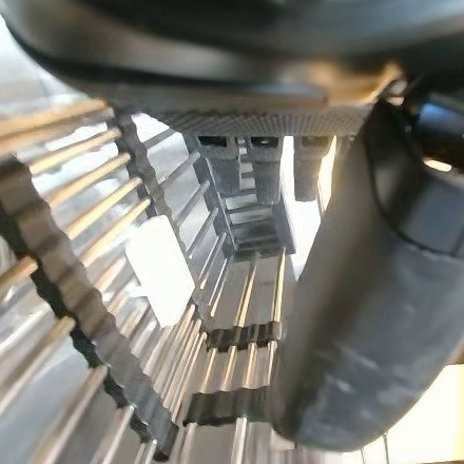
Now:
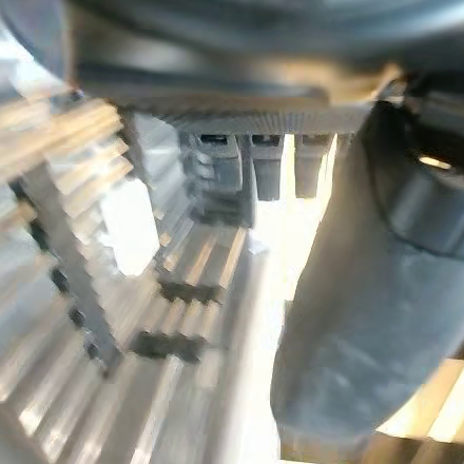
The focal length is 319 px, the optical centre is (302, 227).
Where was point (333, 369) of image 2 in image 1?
moved
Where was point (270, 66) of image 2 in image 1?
moved
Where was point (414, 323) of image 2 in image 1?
on the gripper
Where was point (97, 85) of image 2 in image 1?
on the gripper
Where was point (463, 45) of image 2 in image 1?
on the gripper
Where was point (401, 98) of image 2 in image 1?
on the gripper
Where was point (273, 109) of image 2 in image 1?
on the gripper
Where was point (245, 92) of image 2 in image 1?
on the gripper
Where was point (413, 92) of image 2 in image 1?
on the gripper
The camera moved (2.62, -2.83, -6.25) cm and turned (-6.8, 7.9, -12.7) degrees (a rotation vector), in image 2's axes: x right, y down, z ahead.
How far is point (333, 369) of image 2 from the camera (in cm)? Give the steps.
In image 1: it moved, so can't triangulate
Estimated depth: about 7.6 cm
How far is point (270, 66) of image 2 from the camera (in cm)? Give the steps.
In image 1: it moved, so can't triangulate
Estimated depth: about 5.4 cm
